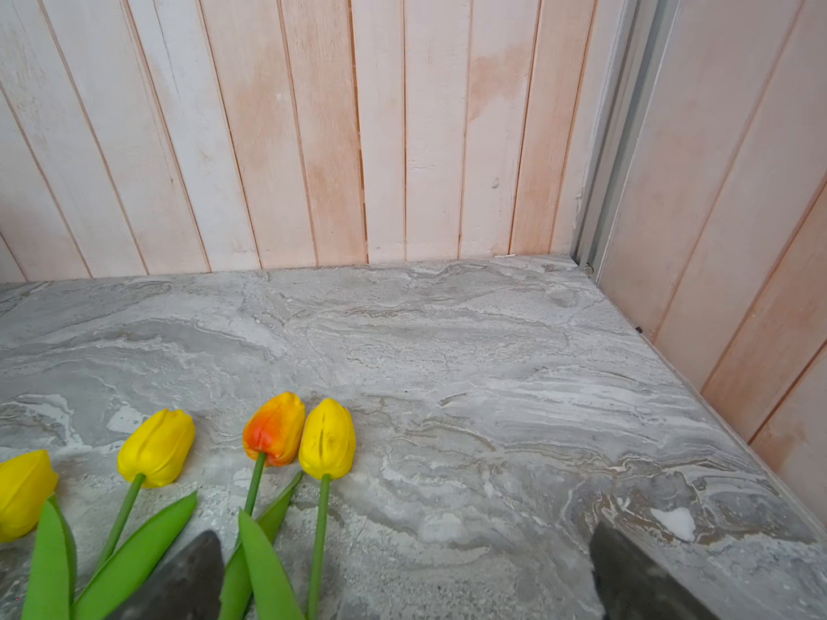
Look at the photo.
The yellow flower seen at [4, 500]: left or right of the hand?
left
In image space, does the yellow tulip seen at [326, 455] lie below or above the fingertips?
above
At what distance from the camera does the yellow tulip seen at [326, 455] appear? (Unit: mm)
about 221 mm
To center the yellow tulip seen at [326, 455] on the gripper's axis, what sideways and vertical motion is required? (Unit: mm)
51 mm left, 69 mm down
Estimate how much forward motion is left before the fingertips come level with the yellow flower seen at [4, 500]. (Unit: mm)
about 80 mm
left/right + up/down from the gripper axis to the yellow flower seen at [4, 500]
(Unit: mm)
219 mm left, 76 mm down
